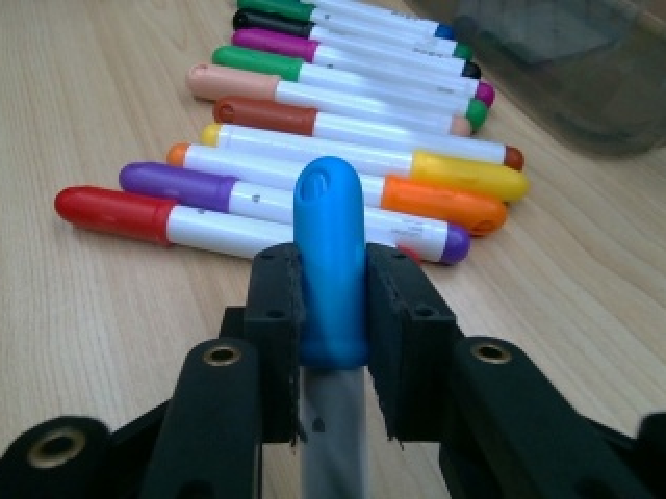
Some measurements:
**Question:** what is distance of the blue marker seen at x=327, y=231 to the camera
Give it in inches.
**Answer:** 4.0 in

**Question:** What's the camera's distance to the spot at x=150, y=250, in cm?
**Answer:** 16.7 cm

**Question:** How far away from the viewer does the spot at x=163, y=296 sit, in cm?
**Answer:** 15.7 cm

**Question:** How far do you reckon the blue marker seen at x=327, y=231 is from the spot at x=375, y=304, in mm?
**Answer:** 20 mm

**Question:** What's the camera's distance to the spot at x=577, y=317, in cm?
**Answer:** 16.8 cm

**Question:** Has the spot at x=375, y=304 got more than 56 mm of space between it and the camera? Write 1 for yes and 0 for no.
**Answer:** 1

